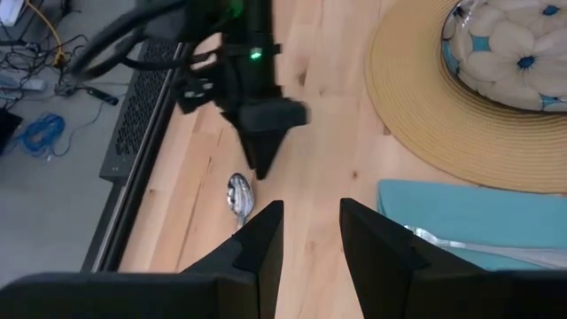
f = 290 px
- Estimate the distance from the camera to the silver utensil at (239, 190). (Unit: inches) Answer in a sentence.
- The depth of the silver utensil at (239, 190) is 15.3 in.
- Which direction, left or right, aligns the end effector with the silver utensil at (239, 190)? Answer in a sentence.
- With respect to the fingers, the silver utensil at (239, 190) is located on the left.
